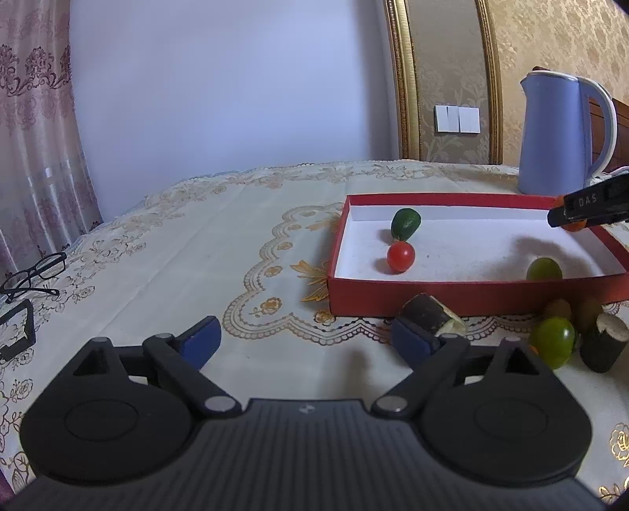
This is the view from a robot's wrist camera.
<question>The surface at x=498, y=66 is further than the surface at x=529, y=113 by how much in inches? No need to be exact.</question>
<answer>14</answer>
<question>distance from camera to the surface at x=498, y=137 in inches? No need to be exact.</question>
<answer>33</answer>
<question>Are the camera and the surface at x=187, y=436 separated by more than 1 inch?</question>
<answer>Yes.</answer>
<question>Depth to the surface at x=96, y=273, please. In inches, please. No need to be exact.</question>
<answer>13</answer>
